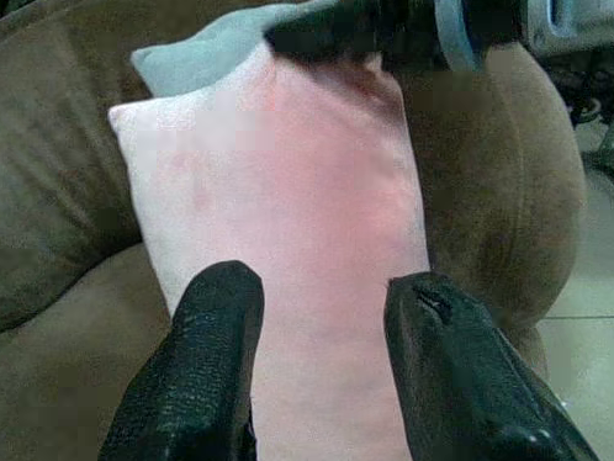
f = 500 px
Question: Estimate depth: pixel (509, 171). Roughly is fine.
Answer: 59 centimeters

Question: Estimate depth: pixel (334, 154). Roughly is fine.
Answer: 38 centimeters

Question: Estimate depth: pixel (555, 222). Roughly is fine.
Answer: 58 centimeters

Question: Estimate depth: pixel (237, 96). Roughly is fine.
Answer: 41 centimeters

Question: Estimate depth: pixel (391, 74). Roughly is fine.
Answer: 35 centimeters

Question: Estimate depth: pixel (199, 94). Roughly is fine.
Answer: 45 centimeters

